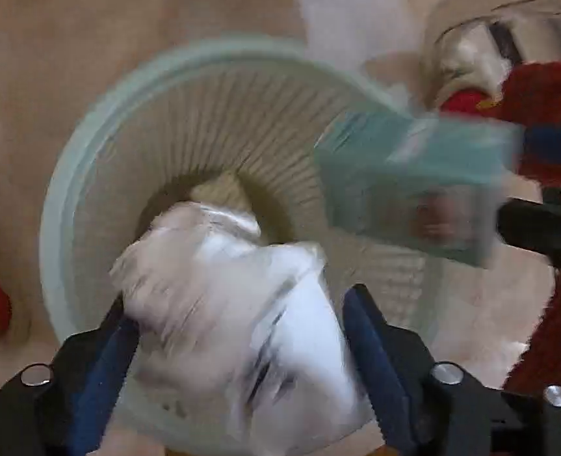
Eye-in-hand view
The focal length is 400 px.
Input: The crumpled paper at <241, 299> is how far from the camera?
[1] 8.9 centimetres [2] 5.4 centimetres [3] 3.3 centimetres [4] 2.0 centimetres
Output: [1]
Input: Report the depth value at point <381, 365>.
[1] 8.5 centimetres [2] 4.3 centimetres
Output: [1]
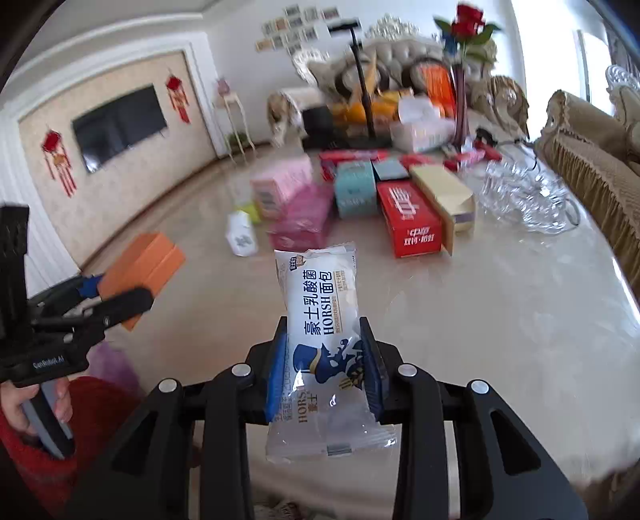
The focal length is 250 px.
Input: Point <507, 311> is how far from the camera?
[1] 4.0 centimetres [2] 9.8 centimetres [3] 15.3 centimetres [4] 6.2 centimetres
Output: [3]
Input: Report the depth value at point <183, 329>.
[1] 11.7 centimetres [2] 21.0 centimetres
Output: [2]
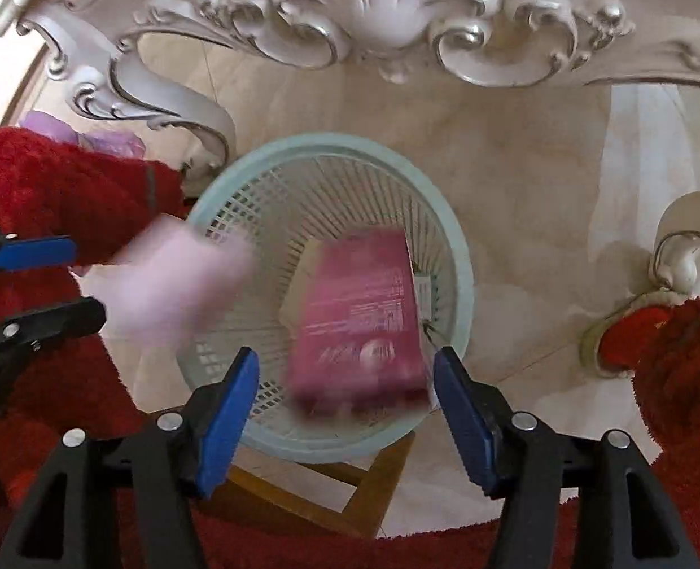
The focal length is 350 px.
Input: Point <342, 147> is how far from the camera?
[1] 25.1 centimetres [2] 12.8 centimetres
Output: [1]
Input: Report the depth value at point <197, 34>.
[1] 37.2 centimetres [2] 20.1 centimetres [3] 128.2 centimetres [4] 69.1 centimetres
Output: [2]
